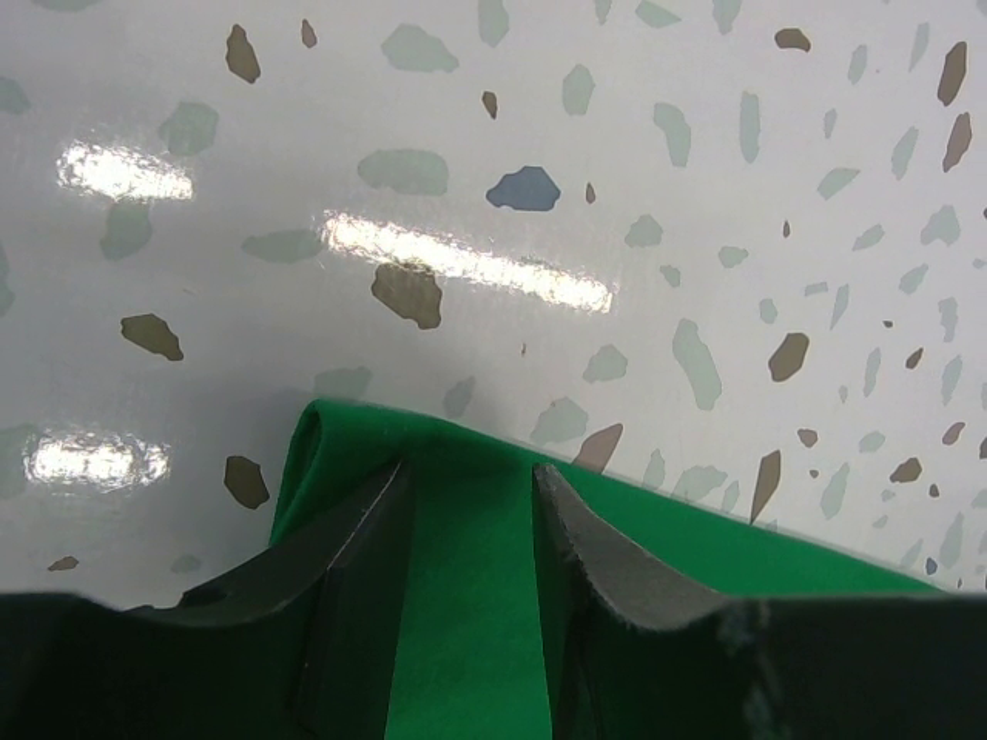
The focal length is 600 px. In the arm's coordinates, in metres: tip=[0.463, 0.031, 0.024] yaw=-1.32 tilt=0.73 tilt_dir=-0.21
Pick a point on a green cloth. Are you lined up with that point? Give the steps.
Green cloth: at (468, 669)
Spot straight below the gripper: (458, 462)
Gap right in the image ≈ 0.004 m
Gap up in the image ≈ -0.067 m
Image right, in the arm's axes = (cos(yaw), sin(yaw)) = (cos(-1.32), sin(-1.32)) = (0.248, -0.969)
Image up, in the arm's axes = (-sin(yaw), cos(yaw)) = (0.969, 0.248)
Move = gap right · image right + gap up · image up = 0.004 · (0.248, -0.969) + (-0.067) · (0.969, 0.248) = (-0.064, -0.020) m
Target = tip + move = (0.463, 0.031) + (-0.064, -0.020) = (0.399, 0.011) m
Distance to move = √((-0.064)² + (-0.020)²) = 0.067 m
Lined up (within 0.02 m)? 0.067 ≥ 0.02, so no
